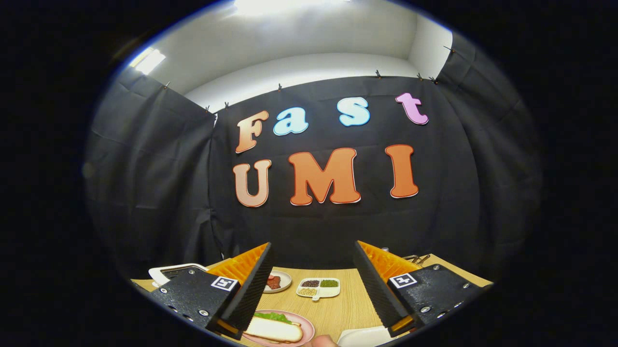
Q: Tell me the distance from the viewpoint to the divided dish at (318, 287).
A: The depth is 46.5 cm.
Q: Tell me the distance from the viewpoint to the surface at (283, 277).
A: The depth is 56.7 cm.
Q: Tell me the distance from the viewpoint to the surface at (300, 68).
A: The depth is 124.9 cm.
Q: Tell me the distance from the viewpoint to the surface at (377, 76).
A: The depth is 91.4 cm.
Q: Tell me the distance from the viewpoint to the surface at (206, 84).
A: The depth is 170.3 cm.
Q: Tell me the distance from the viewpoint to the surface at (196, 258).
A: The depth is 75.4 cm.
